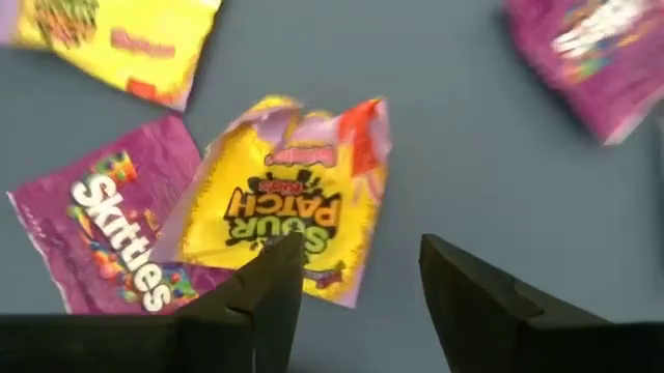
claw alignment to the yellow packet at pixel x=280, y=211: 28mm left; 9mm up
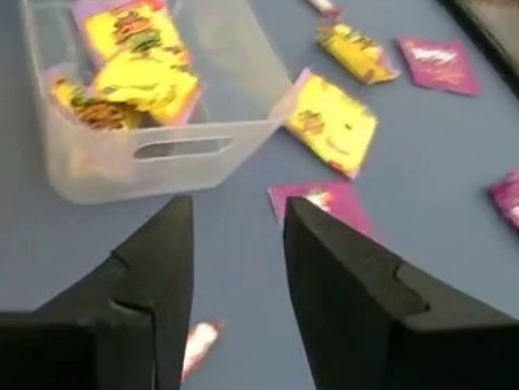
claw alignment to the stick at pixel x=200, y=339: 10mm left; 130mm down
